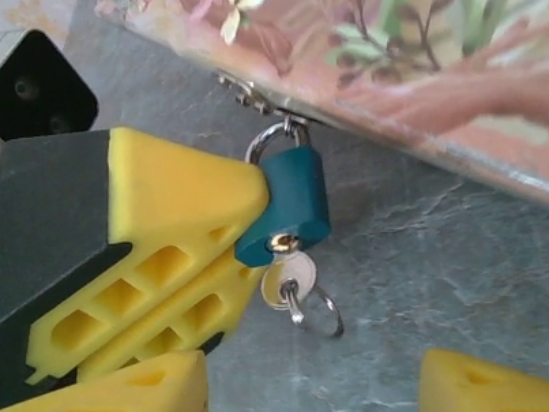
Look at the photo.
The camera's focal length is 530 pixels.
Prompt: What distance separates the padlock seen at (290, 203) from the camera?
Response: 125 millimetres.

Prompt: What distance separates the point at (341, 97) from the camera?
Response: 90 millimetres.

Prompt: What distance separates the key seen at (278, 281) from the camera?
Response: 136 millimetres.

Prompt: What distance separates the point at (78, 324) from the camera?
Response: 125 millimetres.

